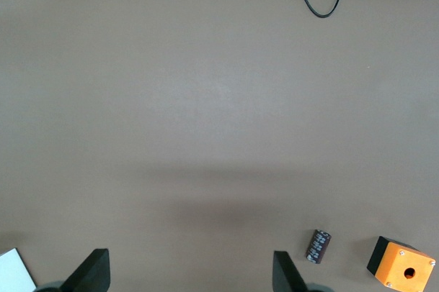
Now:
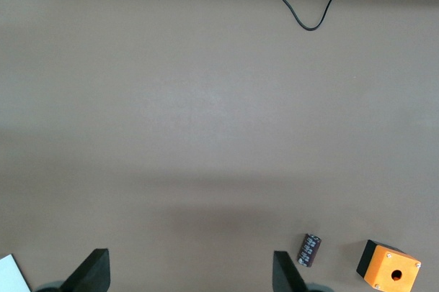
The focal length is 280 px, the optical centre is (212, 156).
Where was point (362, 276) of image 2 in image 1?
[373, 274]
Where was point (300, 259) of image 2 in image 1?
[309, 256]
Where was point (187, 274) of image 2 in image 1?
[193, 270]
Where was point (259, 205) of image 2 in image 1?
[267, 200]
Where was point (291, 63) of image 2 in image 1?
[302, 52]
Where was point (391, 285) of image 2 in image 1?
[403, 283]
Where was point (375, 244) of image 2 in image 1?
[387, 240]
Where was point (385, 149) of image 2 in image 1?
[399, 142]
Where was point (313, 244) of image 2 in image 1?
[322, 240]
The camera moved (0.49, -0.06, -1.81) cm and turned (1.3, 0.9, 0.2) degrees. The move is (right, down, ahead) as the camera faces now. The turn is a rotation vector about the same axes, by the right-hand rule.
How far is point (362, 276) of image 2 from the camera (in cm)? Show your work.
In image 1: (373, 274)
Lens distortion: small
With the camera's turn undone = (373, 274) rotated by (-1.3, -0.9, -0.2) degrees = (369, 280)
Parallax in x = 369 - 362 = 7 px, too small to triangulate
Depth: about 57.6 cm
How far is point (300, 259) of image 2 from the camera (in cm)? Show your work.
In image 1: (309, 256)
Lens distortion: small
With the camera's turn undone = (309, 256) rotated by (-1.3, -0.9, -0.2) degrees = (305, 262)
Parallax in x = 305 - 300 = 5 px, too small to triangulate
Depth: about 57.6 cm
